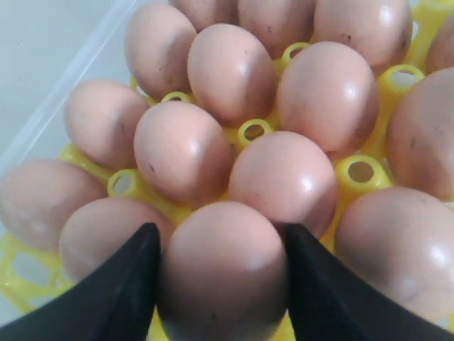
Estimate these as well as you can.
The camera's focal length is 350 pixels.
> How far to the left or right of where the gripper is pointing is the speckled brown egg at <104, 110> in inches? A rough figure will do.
Left by 2 inches.
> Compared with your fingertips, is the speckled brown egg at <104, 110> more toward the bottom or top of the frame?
Top.
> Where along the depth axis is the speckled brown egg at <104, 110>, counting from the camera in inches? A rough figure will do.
7 inches.
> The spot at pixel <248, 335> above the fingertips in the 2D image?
No.
